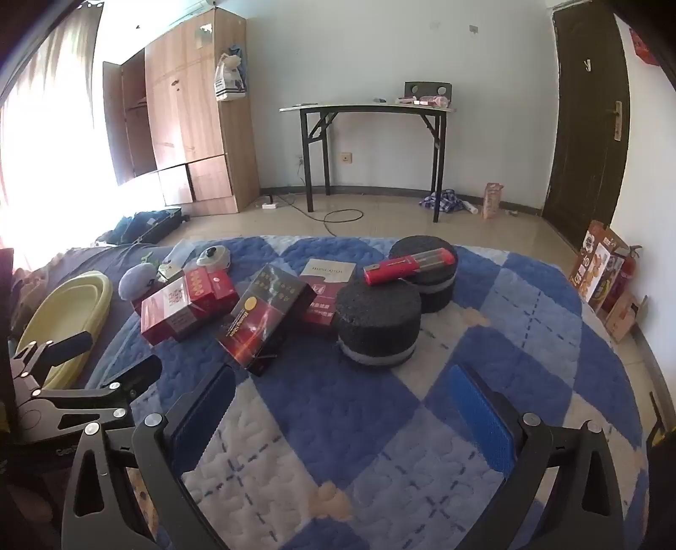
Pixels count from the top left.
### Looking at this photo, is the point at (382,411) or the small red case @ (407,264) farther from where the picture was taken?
the small red case @ (407,264)

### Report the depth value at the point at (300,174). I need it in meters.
roughly 1.83 m

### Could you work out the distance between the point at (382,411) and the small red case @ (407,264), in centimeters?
roughly 12 cm

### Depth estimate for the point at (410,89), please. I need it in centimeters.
roughly 126 cm

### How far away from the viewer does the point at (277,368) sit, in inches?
roughly 8 in

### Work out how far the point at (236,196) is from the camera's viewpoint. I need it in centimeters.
roughly 161 cm

